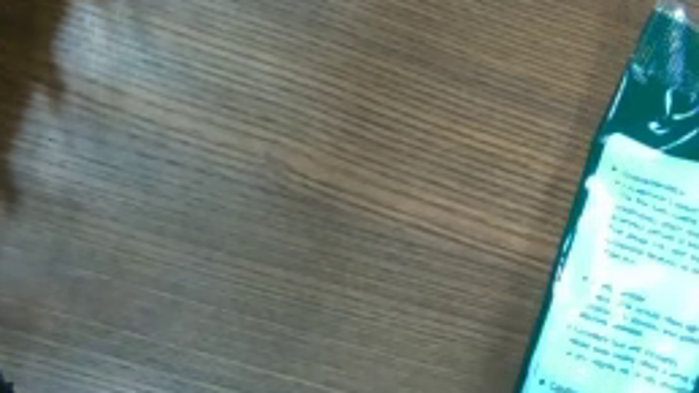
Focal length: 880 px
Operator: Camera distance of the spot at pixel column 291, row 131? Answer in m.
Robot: 0.29 meters
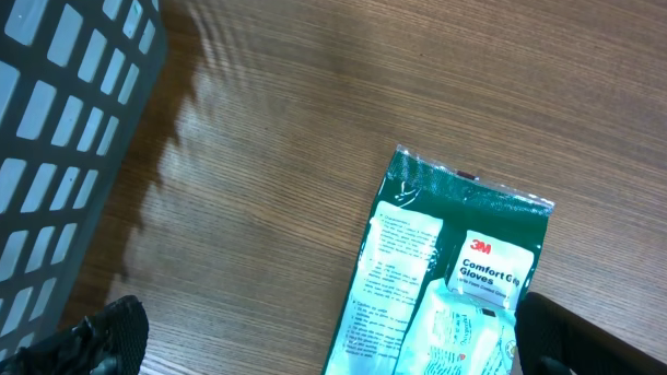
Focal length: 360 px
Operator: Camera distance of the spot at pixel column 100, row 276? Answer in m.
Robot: 0.27 meters
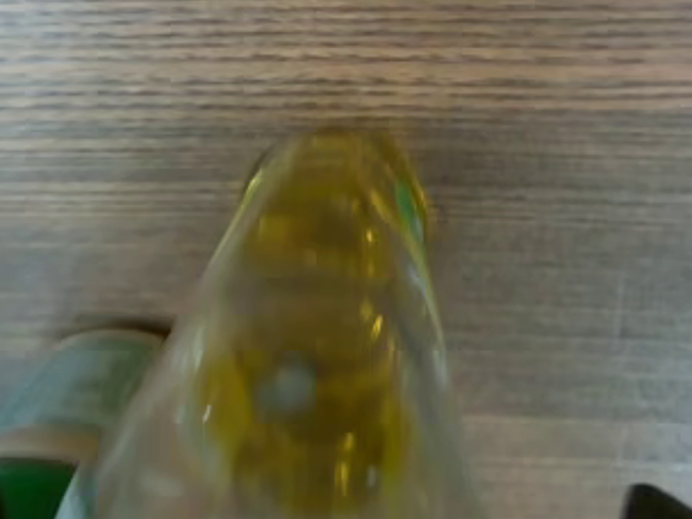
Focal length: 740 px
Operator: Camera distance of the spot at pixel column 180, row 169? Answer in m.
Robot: 0.18 meters
